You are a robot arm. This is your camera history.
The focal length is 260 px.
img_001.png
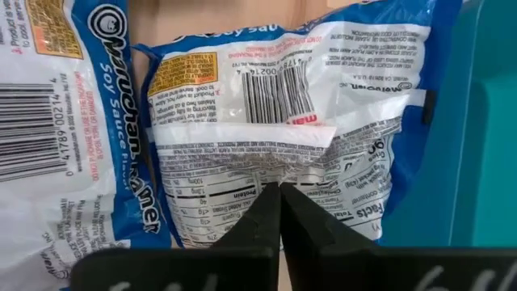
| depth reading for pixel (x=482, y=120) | 20 centimetres |
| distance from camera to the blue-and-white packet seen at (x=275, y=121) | 10 centimetres |
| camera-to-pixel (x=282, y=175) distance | 11 centimetres |
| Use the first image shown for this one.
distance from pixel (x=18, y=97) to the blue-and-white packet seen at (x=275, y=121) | 9 centimetres |
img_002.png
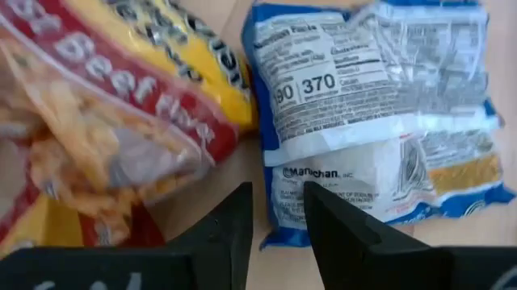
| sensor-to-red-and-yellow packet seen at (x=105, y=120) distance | 7 centimetres |
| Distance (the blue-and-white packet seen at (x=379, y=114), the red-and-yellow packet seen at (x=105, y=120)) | 9 centimetres |
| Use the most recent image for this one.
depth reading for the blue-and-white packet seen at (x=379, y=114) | 10 centimetres |
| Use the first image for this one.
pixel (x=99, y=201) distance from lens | 10 centimetres |
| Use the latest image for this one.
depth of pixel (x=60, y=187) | 7 centimetres |
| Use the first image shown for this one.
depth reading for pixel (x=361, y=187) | 11 centimetres |
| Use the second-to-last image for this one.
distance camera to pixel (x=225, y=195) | 11 centimetres |
